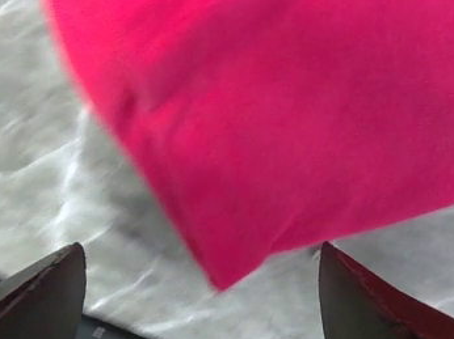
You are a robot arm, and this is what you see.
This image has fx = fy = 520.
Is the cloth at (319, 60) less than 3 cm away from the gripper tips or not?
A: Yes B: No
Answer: B
